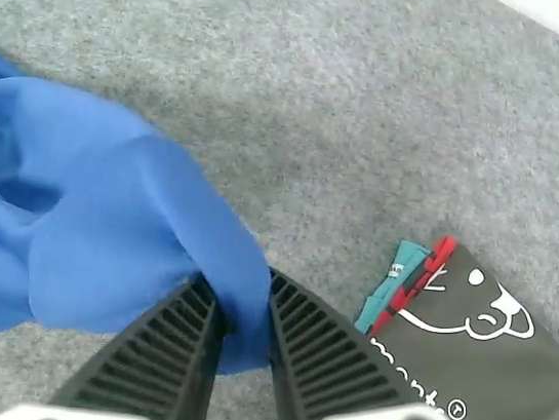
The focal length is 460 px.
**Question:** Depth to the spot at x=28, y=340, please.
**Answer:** 27.5 centimeters

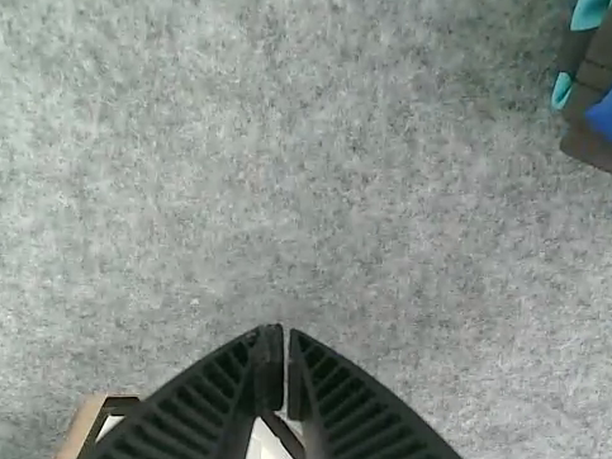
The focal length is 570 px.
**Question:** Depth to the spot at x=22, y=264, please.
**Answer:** 22.6 centimeters

